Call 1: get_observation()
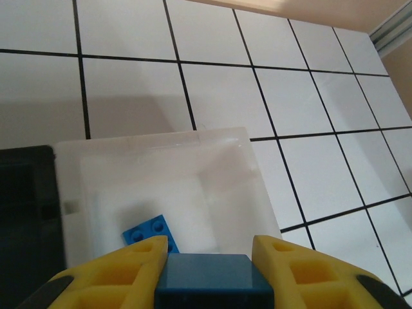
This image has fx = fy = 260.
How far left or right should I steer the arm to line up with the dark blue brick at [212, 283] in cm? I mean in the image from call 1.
0.1 centimeters to the right
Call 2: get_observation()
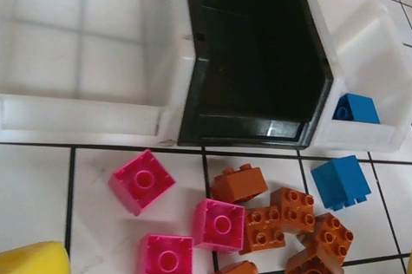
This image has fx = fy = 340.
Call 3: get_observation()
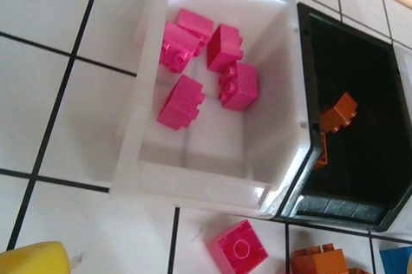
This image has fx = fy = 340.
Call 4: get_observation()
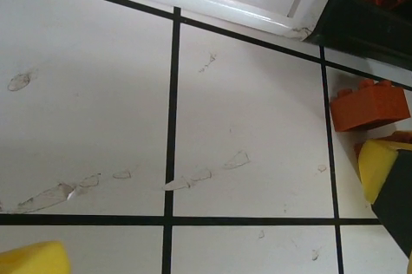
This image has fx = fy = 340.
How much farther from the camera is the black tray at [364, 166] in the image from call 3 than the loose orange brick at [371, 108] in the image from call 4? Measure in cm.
14.7 centimeters
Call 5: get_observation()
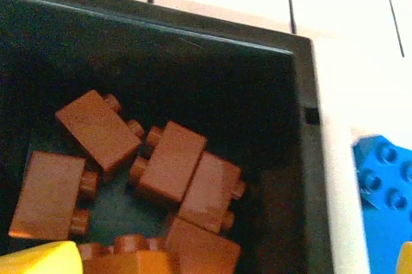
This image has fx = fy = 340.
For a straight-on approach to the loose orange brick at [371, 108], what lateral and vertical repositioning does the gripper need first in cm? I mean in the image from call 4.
7.5 centimeters to the right, 0.1 centimeters up
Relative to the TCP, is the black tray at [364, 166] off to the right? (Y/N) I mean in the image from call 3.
Y
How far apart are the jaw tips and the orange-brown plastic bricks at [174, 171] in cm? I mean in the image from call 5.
roughly 6.4 centimeters
